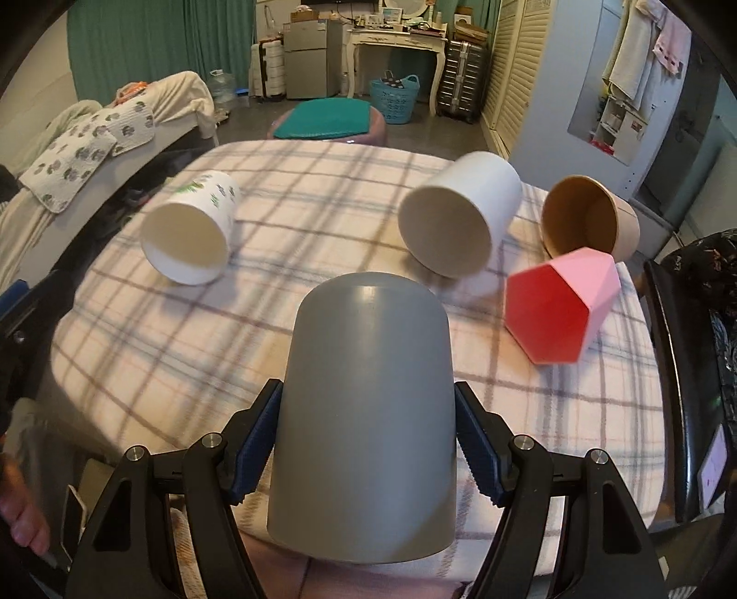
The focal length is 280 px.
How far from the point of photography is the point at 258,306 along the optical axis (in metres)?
0.181

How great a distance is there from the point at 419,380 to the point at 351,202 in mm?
201

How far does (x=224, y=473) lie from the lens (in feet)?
0.200

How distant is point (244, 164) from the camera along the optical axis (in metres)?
0.295

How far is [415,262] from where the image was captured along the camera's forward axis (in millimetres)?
207

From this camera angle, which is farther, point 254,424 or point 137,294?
point 137,294

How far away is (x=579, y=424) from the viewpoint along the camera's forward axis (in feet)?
0.452

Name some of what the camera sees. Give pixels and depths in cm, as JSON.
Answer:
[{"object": "brown paper cup", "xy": [590, 221], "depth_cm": 21.4}, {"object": "grey cup", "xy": [369, 406], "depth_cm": 8.5}, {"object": "plain white cup", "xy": [456, 217], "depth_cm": 15.8}, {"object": "pink faceted cup", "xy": [558, 304], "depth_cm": 13.2}, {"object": "plaid-covered table", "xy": [184, 350], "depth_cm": 15.9}]

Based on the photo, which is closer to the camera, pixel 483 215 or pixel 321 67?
pixel 483 215

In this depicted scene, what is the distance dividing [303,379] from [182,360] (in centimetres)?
11.5

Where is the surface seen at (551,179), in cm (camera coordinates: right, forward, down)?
(86.8, 103.2, -61.3)

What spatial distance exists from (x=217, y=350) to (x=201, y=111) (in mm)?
1611

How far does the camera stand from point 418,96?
191.1 cm

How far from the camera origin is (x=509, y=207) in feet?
0.560

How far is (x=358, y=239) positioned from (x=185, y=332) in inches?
5.80

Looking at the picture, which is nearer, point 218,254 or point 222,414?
point 222,414

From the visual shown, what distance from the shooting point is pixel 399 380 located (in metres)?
0.089

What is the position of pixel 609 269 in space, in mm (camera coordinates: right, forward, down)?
(169, 143, -28)
